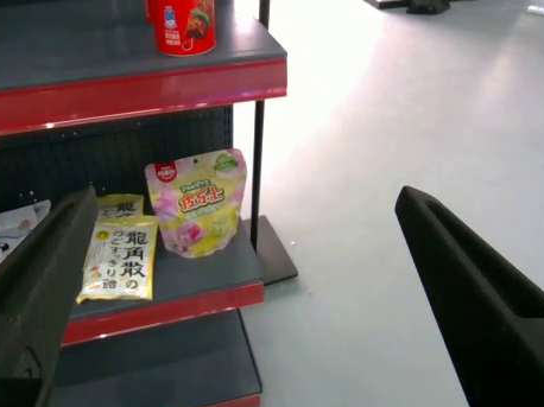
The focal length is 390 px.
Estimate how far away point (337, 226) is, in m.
1.58
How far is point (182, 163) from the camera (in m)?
0.65
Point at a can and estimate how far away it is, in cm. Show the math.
Pixel: (183, 17)
Edge pixels: (155, 27), (214, 27)
Size in the image = 214 − 155 = 59 px
Real size ≈ 6.1 cm
Depth = focal length × real size / size in the image = 390 × 6.1 / 59 = 40.3 cm
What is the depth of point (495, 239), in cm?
155.1
